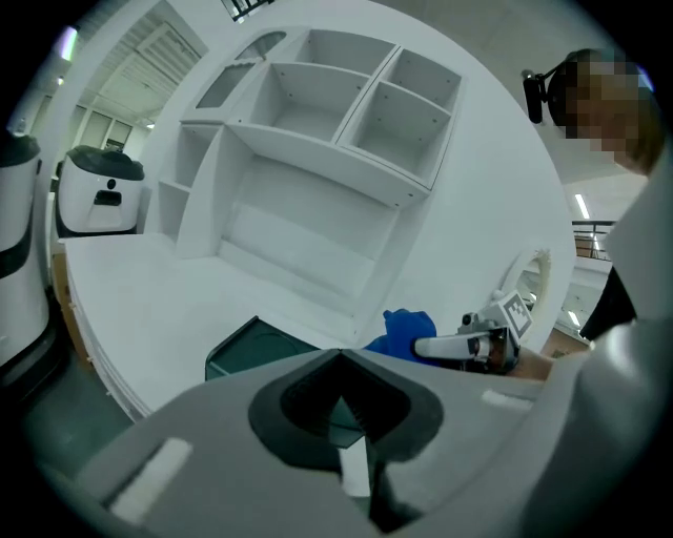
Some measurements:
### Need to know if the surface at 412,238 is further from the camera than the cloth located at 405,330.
yes

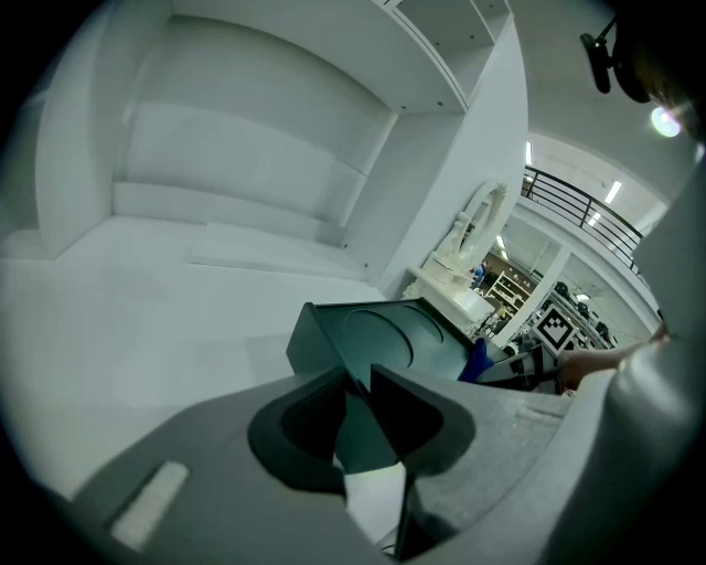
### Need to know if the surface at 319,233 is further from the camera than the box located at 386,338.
yes

